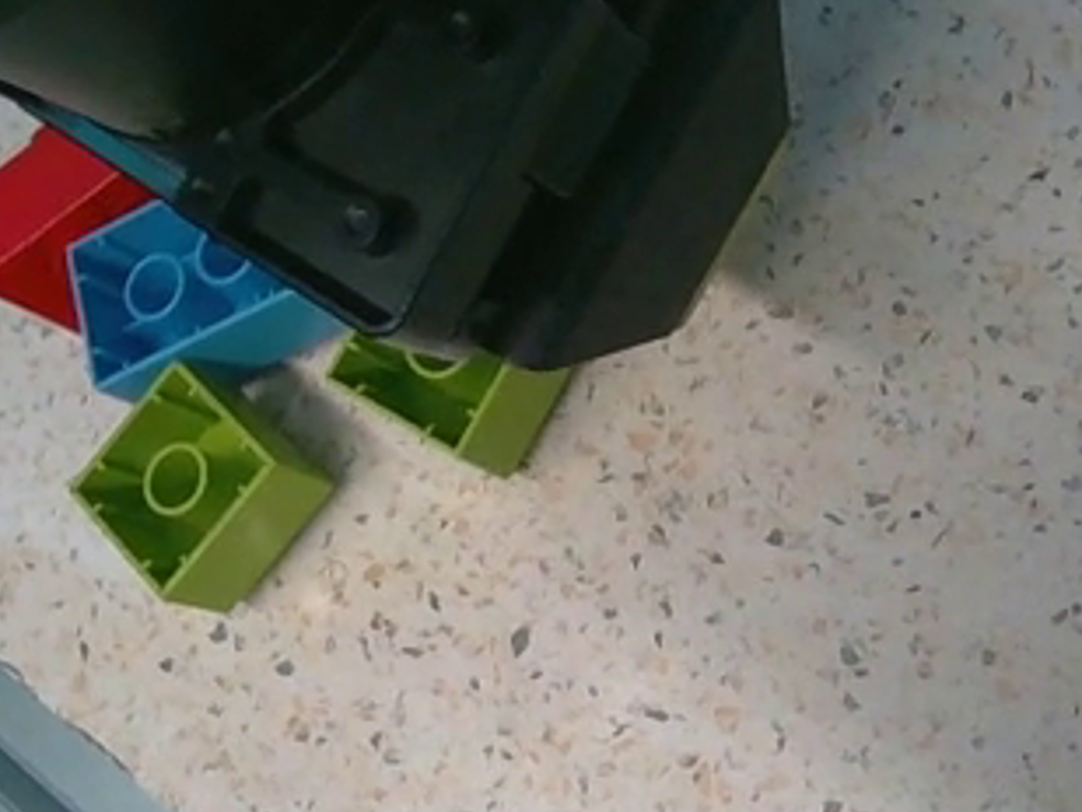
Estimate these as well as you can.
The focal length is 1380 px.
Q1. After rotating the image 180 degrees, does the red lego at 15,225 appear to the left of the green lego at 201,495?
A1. No

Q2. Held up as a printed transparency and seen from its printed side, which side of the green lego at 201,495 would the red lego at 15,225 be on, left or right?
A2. Left

